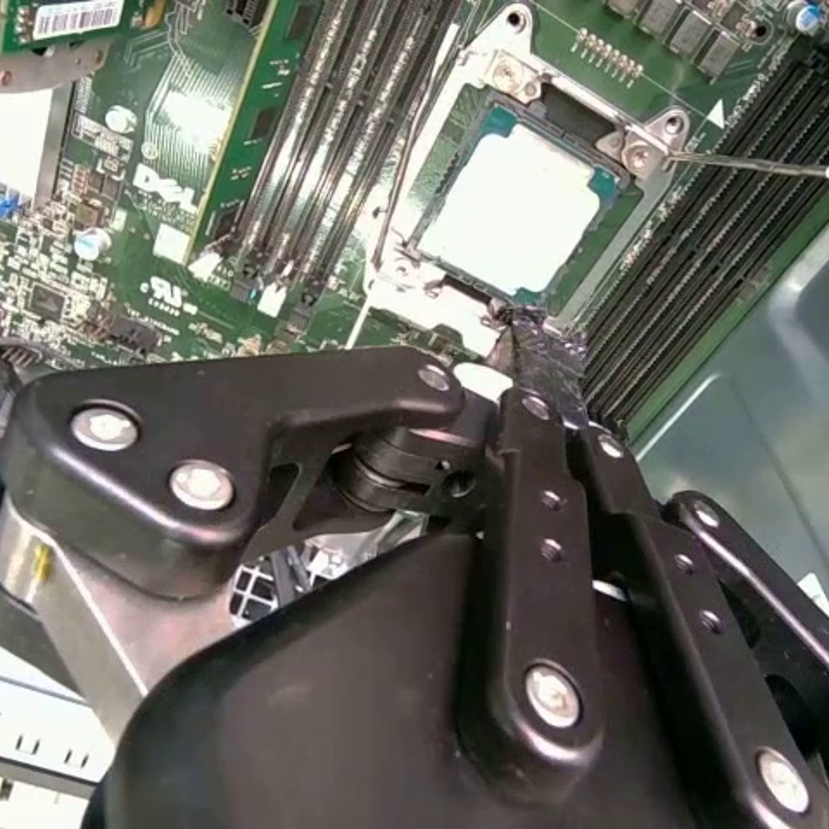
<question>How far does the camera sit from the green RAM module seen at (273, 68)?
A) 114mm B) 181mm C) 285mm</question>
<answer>B</answer>
